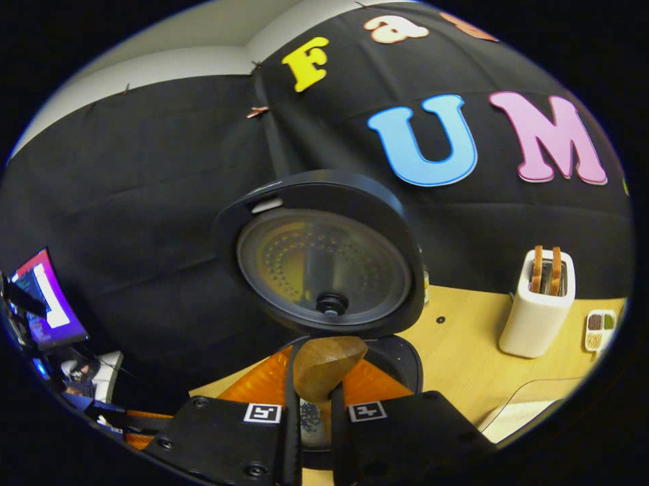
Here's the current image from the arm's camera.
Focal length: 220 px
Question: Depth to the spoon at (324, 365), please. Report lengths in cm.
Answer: Its depth is about 8.5 centimeters.

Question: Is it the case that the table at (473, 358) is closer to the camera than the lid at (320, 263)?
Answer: No.

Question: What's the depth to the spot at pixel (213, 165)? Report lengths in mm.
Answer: Close to 819 millimeters.

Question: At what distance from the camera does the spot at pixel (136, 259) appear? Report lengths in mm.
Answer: About 614 millimeters from the camera.

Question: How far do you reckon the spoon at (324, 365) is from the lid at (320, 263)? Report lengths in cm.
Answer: They're about 14.4 centimeters apart.

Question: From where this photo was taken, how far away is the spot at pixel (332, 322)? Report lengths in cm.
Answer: It's 26.7 centimeters away.

